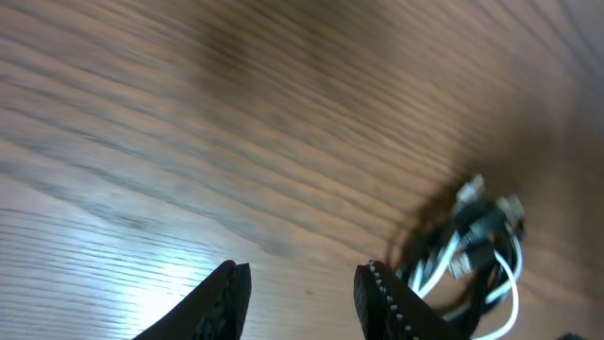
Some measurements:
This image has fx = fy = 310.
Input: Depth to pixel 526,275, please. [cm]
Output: approx. 27.3 cm
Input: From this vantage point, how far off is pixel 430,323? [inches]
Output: approx. 2.3 in
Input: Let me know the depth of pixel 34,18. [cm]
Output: approx. 13.0 cm
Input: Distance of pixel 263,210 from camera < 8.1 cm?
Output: no
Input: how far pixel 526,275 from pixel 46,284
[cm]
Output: approx. 35.2 cm
